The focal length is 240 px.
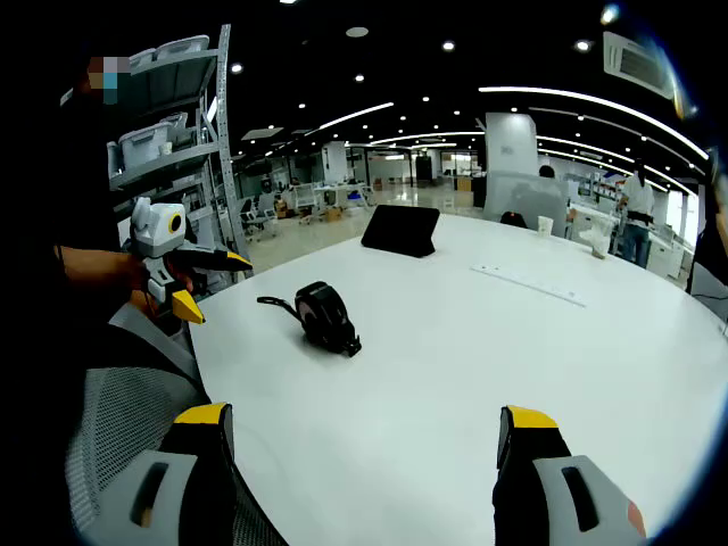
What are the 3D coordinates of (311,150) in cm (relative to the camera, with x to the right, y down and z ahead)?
(-130.8, -325.1, 489.4)

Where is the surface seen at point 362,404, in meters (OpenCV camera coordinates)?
(-0.005, 0.127, 0.245)

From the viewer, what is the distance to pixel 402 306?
16.27 inches

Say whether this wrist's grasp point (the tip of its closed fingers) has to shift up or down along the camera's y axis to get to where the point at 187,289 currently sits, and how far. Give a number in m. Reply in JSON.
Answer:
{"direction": "up", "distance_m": 0.061}

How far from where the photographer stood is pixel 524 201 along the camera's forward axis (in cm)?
94.8

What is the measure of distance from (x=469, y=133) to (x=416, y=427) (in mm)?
5831

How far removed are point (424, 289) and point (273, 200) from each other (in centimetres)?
459.9

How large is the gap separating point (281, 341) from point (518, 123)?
5.02m

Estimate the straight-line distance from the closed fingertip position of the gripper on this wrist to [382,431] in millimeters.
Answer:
121

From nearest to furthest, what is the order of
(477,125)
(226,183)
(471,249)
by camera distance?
(471,249), (226,183), (477,125)

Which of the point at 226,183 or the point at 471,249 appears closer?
the point at 471,249

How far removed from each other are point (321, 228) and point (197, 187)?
97.09 inches

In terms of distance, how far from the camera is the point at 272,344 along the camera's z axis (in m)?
0.35

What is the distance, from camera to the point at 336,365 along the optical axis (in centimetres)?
30.2

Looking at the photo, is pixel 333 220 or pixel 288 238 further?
pixel 333 220

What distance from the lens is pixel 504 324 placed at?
34.2 centimetres

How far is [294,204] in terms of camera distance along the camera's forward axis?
14.857 feet

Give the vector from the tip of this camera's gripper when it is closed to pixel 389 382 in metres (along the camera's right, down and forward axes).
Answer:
(0.023, 0.050, 0.145)

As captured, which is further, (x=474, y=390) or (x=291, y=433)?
(x=474, y=390)

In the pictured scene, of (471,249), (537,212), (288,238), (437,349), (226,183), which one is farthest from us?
(288,238)

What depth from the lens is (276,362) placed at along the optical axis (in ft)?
1.02

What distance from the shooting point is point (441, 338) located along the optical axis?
1.089 feet

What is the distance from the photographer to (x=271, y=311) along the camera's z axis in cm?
43.6

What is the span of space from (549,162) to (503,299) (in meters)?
6.37

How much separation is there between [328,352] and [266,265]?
8.544 feet

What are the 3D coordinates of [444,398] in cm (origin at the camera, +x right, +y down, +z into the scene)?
(8.7, 12.3, 24.1)

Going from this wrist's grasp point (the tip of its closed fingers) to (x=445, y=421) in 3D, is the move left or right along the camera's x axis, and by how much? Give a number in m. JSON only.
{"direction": "right", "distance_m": 0.078}
